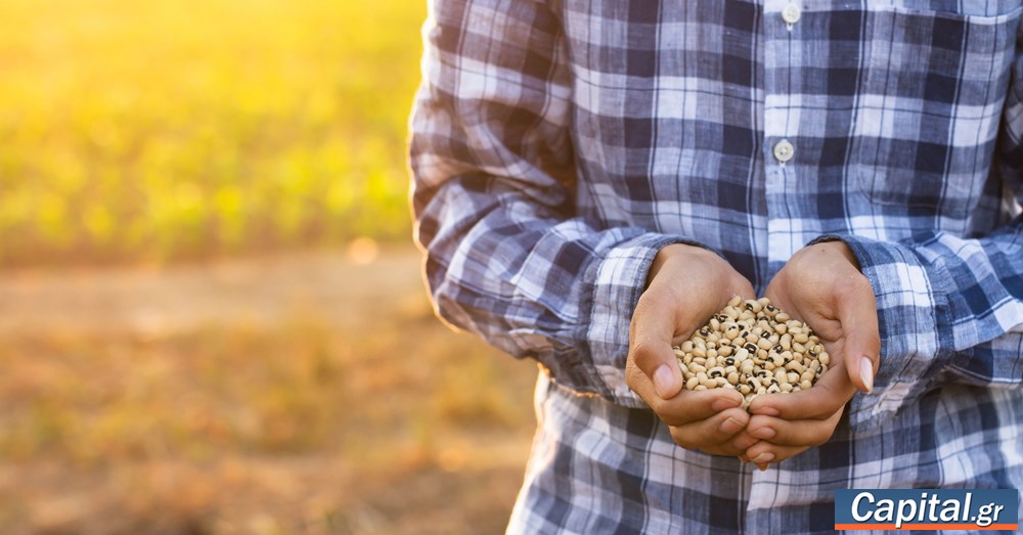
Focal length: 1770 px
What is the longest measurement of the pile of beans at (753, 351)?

I'd say 8.5cm.

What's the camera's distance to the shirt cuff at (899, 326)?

About 97.1cm.

